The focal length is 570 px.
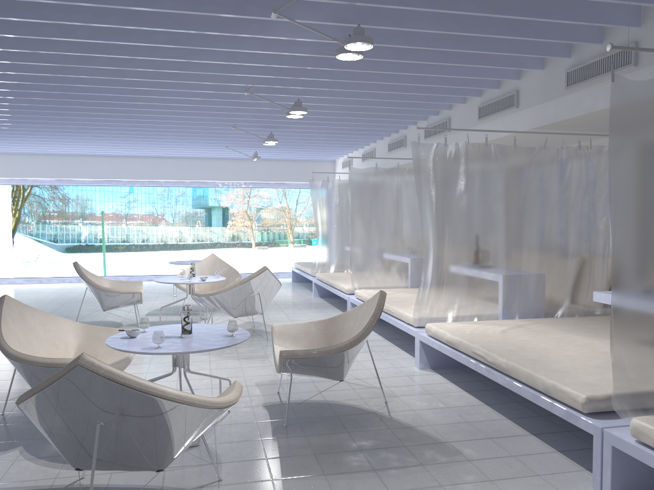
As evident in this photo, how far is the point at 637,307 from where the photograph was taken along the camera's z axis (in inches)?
100

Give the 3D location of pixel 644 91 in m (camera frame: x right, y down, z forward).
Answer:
(1.39, -0.67, 2.47)

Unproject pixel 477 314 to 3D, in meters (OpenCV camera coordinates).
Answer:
(1.28, 0.59, 4.81)

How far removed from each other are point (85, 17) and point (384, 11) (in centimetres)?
188

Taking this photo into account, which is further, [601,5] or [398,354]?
[398,354]

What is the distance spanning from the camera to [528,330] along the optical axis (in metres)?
4.19

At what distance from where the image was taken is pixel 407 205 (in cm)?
691

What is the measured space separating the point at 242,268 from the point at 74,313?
6.04 metres

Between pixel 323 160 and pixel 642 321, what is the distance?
9.56 meters

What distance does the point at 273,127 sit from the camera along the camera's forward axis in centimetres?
766

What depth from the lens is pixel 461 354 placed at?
389 cm

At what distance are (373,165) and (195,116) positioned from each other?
3.39 metres

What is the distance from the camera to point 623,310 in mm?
2535

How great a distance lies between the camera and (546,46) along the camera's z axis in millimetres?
4252

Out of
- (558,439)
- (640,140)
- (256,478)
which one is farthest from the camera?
(558,439)

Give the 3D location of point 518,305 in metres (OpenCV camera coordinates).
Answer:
(1.65, 0.52, 4.89)

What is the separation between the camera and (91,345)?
12.5 feet

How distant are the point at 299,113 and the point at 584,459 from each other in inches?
150

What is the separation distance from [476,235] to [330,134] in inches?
156

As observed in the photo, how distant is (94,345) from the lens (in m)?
3.81

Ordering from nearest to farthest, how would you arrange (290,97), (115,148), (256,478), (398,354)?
(256,478) → (398,354) → (290,97) → (115,148)

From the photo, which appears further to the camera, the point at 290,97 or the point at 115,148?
the point at 115,148

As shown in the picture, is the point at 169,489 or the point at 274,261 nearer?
the point at 169,489
